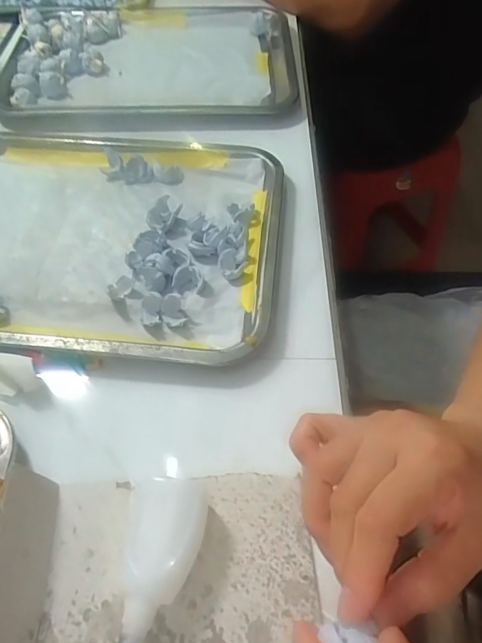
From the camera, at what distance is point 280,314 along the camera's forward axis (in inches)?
15.37

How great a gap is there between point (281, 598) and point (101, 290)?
268mm

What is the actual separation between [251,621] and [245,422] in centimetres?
12.3

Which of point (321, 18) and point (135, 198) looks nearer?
point (135, 198)

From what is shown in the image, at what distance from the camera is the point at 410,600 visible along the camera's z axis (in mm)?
194

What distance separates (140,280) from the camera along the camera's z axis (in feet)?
1.33

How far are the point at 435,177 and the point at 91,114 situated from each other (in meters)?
0.88

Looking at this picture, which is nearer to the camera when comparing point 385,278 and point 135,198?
point 135,198

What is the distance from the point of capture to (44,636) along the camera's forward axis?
0.850 ft

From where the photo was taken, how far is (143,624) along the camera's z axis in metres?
0.25

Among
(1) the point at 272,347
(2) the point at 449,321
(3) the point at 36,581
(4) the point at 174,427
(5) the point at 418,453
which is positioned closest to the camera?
(5) the point at 418,453

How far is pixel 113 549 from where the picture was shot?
0.948 feet

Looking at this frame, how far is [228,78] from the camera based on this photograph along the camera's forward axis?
0.61 m

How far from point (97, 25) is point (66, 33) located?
0.05m

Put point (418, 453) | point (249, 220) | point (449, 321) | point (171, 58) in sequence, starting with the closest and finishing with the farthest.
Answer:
point (418, 453) → point (249, 220) → point (171, 58) → point (449, 321)

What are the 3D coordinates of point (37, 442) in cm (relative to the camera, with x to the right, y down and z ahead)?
(-13.9, 8.3, 33.1)

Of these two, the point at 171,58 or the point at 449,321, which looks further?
the point at 449,321

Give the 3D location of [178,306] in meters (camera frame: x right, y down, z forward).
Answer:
(-0.051, -0.012, 0.395)

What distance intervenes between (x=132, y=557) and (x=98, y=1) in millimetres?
784

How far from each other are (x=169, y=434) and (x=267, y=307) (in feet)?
0.40

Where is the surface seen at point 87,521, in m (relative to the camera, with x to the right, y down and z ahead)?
(-0.095, 0.124, 0.297)

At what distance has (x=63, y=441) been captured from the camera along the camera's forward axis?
0.33 meters

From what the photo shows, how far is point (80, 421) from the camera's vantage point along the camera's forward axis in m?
0.34
